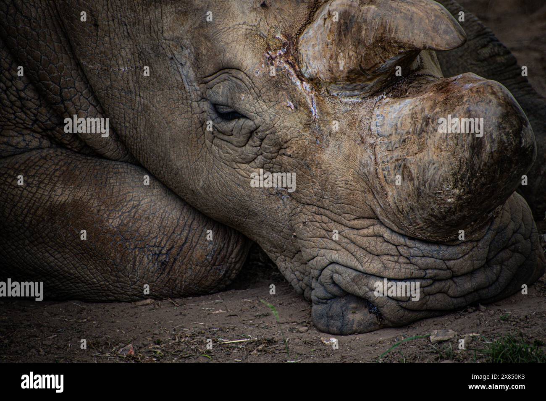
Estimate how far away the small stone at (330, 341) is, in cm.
336.1
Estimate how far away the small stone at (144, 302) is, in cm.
406.6
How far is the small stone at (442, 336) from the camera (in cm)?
314.8
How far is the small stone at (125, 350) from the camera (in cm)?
343.9
